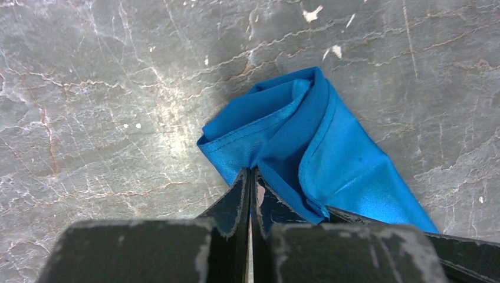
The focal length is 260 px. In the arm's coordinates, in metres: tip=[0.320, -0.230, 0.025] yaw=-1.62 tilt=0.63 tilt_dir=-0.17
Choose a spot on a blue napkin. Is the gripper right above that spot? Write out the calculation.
Blue napkin: at (287, 130)
Going straight down, the gripper lands at: (248, 164)
Error right in the picture ≈ 0.017 m
Error up in the picture ≈ 0.031 m
Picture right, in the arm's axes = (cos(yaw), sin(yaw)) = (cos(-1.62), sin(-1.62)) = (-0.049, -0.999)
Picture up, in the arm's axes = (-sin(yaw), cos(yaw)) = (0.999, -0.049)
Move = error right × picture right + error up × picture up = 0.017 × (-0.049, -0.999) + 0.031 × (0.999, -0.049) = (0.030, -0.019) m
Goal = tip + move = (0.320, -0.230) + (0.030, -0.019) = (0.350, -0.249) m
Distance to move = √(0.030² + (-0.019)²) = 0.036 m
Lined up (within 0.02 m)? 0.036 ≥ 0.02, so no
